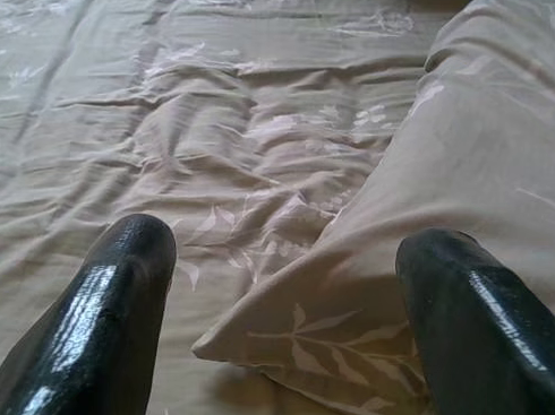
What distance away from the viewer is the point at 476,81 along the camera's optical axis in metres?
0.489

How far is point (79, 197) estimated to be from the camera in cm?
49.8

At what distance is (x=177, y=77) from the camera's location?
67.6 cm

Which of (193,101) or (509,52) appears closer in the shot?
(509,52)

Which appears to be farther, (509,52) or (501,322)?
(509,52)

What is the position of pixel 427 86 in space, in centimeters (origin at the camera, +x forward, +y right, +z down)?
(55.3, 17.7, -14.3)

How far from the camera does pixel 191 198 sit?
500 mm

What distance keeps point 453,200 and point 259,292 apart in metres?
0.160

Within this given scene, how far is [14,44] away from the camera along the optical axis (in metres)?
0.735

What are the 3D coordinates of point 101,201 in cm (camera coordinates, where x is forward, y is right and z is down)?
(49.3, -19.4, -0.6)

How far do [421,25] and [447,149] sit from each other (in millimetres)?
474

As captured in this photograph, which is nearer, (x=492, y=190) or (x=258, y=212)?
(x=492, y=190)

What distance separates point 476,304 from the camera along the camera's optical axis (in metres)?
0.073

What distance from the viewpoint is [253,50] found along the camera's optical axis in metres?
0.733

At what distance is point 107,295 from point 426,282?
2.39 inches

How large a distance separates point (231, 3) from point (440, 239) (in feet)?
2.767

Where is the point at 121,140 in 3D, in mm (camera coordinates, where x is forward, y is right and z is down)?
(571, -198, -84)

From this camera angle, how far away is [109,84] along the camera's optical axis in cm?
66.1

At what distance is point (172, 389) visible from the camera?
348 mm

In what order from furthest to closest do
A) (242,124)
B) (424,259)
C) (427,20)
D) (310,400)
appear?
(427,20) > (242,124) > (310,400) > (424,259)

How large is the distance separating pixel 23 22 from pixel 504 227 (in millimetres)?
835

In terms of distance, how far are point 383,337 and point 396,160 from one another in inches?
6.59

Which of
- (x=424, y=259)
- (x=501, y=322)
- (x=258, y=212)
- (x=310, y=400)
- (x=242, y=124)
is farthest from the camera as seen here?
(x=242, y=124)
